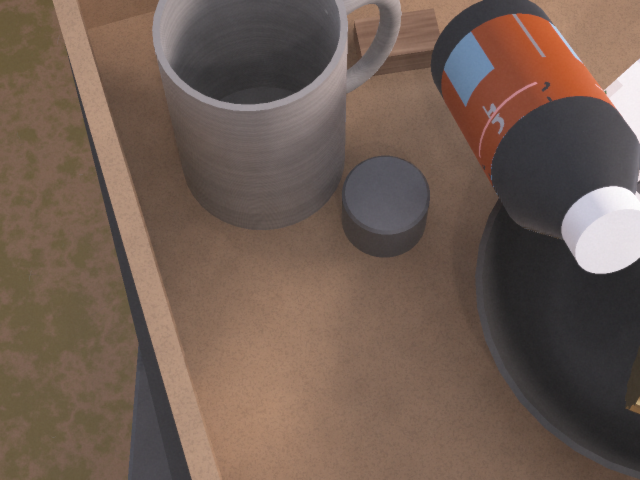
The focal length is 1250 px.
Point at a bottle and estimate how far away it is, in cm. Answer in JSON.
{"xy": [542, 130], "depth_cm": 45.9}
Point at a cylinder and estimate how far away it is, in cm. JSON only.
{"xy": [385, 206], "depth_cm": 57.1}
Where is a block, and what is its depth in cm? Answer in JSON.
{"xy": [407, 44], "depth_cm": 62.2}
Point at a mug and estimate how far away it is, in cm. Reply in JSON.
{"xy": [260, 64], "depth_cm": 60.7}
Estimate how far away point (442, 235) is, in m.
0.597
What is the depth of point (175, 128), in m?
0.554
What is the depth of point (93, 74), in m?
0.498
